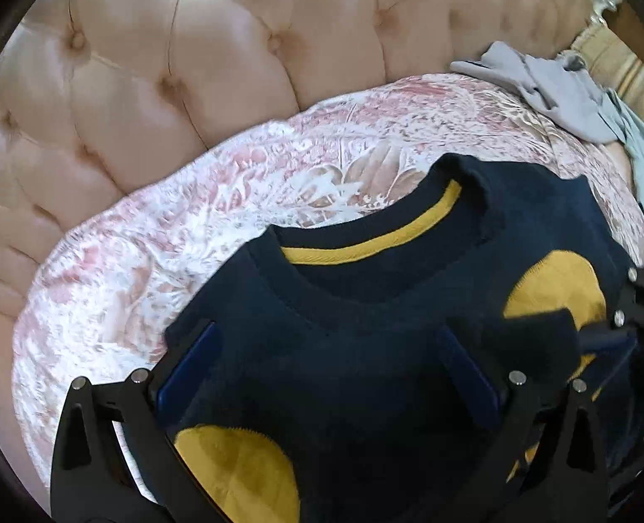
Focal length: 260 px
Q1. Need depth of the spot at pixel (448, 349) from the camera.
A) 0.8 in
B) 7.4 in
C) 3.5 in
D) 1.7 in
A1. C

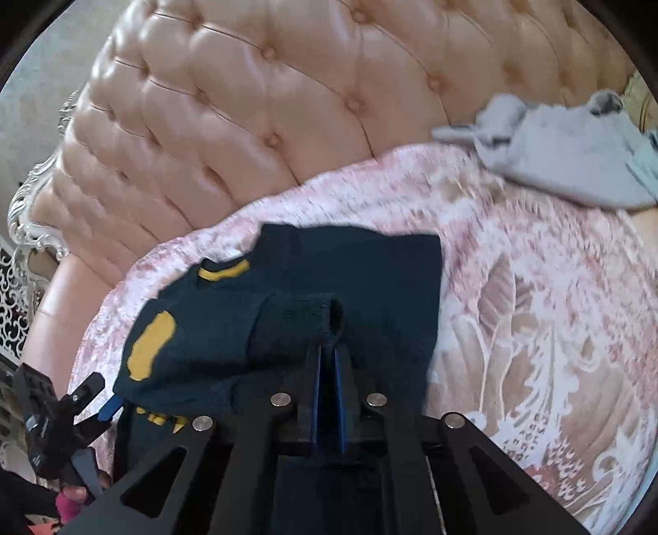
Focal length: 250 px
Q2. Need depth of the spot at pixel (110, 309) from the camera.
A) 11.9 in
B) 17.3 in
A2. B

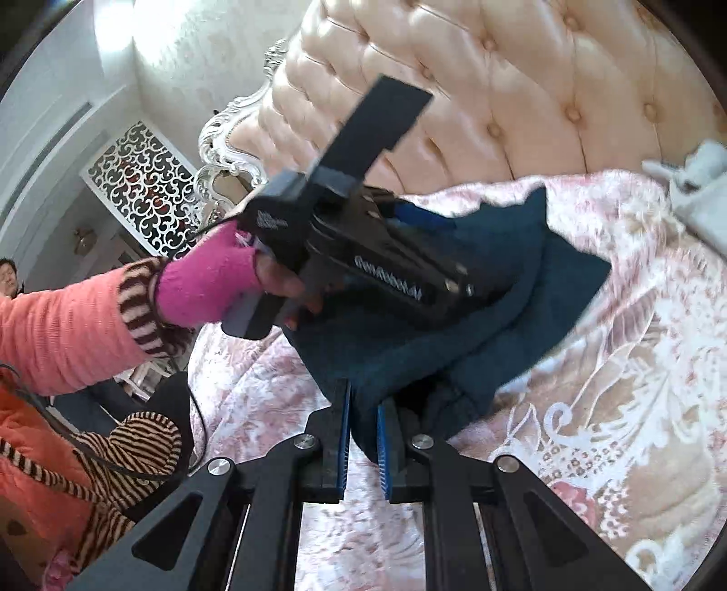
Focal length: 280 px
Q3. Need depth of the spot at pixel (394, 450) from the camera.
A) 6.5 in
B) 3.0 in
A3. B

